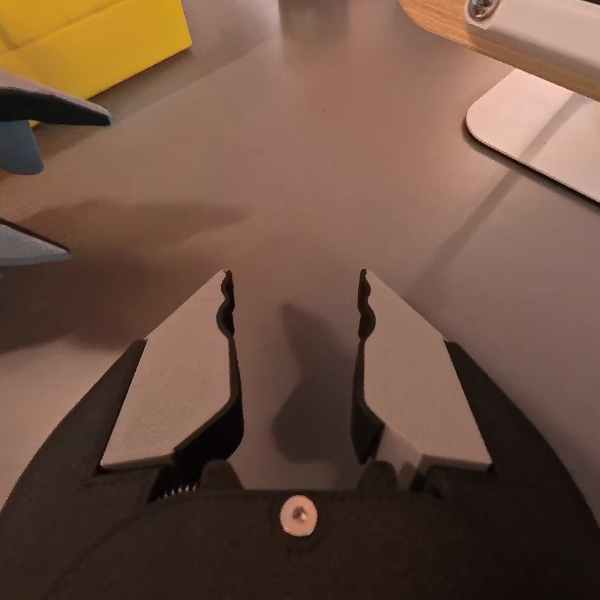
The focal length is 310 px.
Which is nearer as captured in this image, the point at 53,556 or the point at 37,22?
the point at 53,556

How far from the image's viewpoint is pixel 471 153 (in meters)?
0.214

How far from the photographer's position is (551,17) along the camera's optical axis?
0.369ft

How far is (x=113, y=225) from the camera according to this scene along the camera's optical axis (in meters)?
0.220

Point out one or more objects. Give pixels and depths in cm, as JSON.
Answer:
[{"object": "yellow bin", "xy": [58, 10], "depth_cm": 23.1}]

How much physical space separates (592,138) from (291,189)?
0.642 feet

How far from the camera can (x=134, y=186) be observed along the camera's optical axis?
0.771 ft

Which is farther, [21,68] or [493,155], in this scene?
[21,68]

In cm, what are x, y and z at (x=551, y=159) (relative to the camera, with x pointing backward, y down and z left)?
(-19.9, -8.8, -15.9)

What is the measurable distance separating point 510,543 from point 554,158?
23.4 centimetres

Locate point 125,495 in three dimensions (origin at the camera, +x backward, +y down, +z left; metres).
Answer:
(-0.055, 0.035, 0.031)

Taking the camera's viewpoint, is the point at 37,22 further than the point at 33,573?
Yes

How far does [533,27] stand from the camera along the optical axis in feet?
0.380

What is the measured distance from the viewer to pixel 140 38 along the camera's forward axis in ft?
0.893

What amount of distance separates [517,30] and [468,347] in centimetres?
13.2

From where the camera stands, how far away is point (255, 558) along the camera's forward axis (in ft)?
0.147

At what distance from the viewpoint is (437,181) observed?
207 mm

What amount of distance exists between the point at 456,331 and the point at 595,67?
113 millimetres
